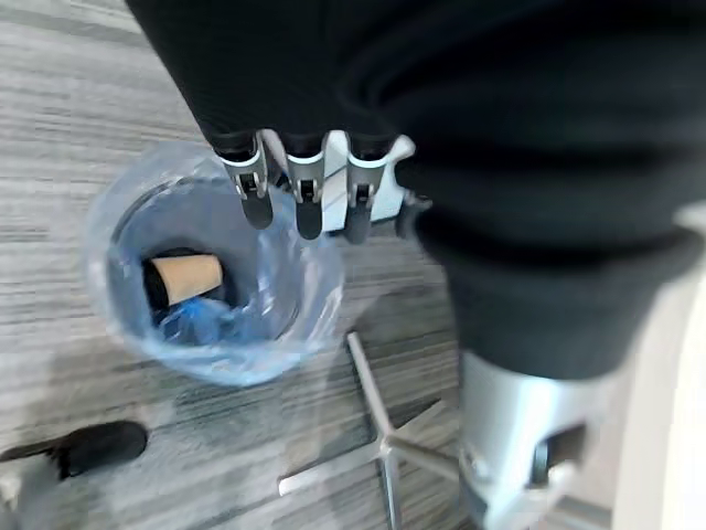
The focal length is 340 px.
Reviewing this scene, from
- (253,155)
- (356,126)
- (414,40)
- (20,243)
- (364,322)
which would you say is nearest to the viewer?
(414,40)

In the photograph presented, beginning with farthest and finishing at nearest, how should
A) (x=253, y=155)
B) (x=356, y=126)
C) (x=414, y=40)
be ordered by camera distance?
(x=253, y=155) → (x=356, y=126) → (x=414, y=40)

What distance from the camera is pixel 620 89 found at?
43 mm

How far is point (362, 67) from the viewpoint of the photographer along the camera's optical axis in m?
0.064

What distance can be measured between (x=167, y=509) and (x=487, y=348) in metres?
0.634

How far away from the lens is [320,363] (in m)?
0.658

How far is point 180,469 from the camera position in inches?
21.00

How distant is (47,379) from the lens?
18.36 inches

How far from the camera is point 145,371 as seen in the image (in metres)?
0.522

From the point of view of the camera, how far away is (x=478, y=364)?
83mm

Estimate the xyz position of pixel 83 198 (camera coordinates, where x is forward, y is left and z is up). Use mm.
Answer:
(502, 402, 126)

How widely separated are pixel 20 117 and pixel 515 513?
0.710m

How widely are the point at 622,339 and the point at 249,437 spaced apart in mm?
622

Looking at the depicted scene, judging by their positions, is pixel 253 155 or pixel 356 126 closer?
pixel 356 126

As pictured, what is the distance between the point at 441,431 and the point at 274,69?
0.770 metres

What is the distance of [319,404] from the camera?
2.135ft

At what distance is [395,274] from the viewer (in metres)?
0.767

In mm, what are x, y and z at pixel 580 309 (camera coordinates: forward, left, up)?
(61, -39, -4)

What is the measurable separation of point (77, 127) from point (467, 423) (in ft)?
2.165

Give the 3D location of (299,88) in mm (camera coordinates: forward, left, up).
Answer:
(76, 13, 43)

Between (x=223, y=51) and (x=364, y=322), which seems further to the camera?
(x=364, y=322)

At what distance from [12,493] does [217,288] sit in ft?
1.104

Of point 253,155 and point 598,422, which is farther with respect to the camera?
point 253,155
